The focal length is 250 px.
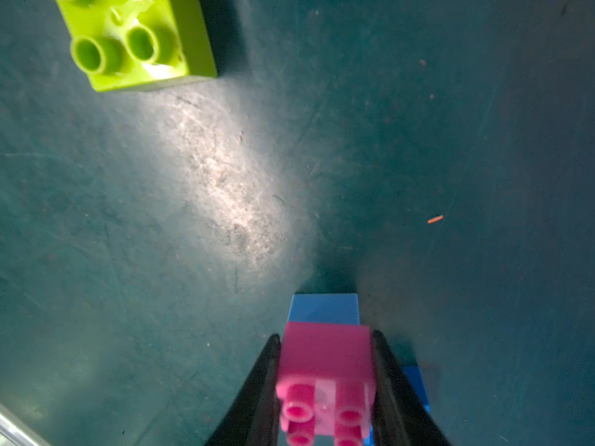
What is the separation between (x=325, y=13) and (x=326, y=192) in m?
0.057

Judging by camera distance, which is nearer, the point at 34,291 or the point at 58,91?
the point at 58,91

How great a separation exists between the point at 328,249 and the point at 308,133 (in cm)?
4.8

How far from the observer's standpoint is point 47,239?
0.133m

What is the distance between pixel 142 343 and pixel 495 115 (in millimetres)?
201

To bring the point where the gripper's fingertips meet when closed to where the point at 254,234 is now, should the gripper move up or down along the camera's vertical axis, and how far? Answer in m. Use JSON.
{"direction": "up", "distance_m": 0.044}

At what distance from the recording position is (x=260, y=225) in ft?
0.370

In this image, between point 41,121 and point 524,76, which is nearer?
point 524,76

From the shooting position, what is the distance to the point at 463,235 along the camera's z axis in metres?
0.101

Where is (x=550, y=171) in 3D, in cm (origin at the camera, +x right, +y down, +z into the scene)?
(9.6, -1.8, 8.6)

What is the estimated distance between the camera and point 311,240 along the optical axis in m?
0.112

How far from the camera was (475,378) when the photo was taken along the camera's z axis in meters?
0.130

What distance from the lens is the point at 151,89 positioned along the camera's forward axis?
95mm

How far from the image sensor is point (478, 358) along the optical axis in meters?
0.124

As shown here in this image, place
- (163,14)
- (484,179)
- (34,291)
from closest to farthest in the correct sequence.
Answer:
(163,14) → (484,179) → (34,291)

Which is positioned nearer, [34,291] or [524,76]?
[524,76]

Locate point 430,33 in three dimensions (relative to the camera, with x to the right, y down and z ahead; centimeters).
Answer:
(4.4, -5.8, 7.7)

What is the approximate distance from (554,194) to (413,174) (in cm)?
5.6

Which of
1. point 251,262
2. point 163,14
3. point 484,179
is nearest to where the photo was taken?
point 163,14

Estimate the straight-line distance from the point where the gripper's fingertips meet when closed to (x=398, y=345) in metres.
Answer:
0.053

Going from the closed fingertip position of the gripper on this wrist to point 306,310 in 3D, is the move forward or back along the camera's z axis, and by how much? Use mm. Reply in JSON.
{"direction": "forward", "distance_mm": 20}

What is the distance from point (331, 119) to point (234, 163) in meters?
0.042

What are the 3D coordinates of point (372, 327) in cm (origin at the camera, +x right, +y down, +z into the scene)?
(3.9, 5.0, 12.7)

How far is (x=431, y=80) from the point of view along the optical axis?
8.2 centimetres

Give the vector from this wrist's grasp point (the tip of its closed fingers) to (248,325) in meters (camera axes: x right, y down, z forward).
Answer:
(-0.039, 0.001, 0.042)

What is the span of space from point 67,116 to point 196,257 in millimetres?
72

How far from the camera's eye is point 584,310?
0.105 meters
